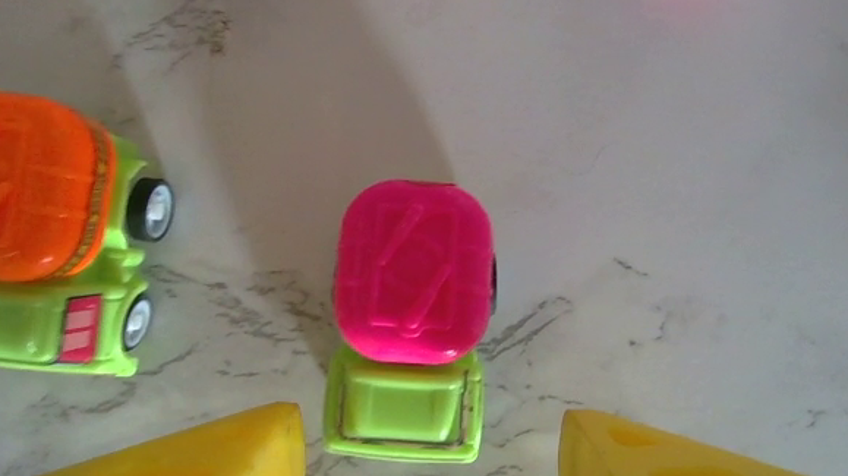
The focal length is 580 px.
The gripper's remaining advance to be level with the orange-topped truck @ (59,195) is 1.0 centimetres.
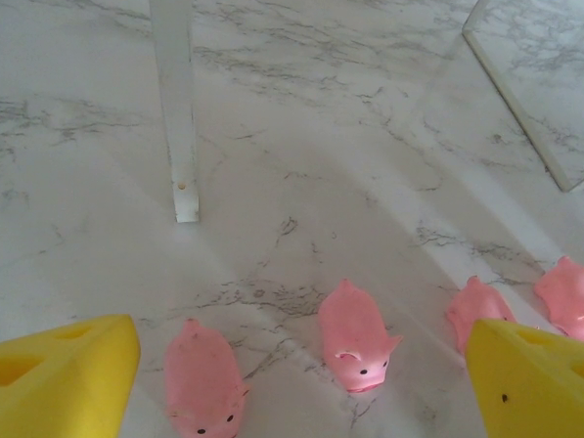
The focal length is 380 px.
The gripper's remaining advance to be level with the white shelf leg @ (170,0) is 5.7 centimetres.
